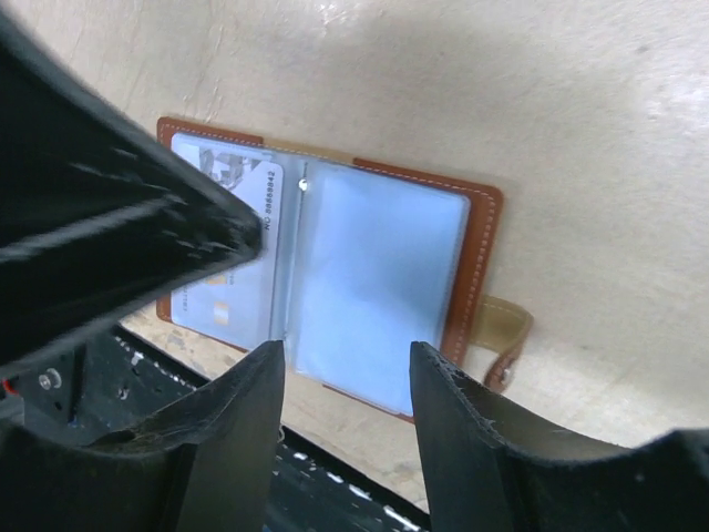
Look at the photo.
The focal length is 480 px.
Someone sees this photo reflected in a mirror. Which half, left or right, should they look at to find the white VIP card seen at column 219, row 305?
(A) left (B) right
B
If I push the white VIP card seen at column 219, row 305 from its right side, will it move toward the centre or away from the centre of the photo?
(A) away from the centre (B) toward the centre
A
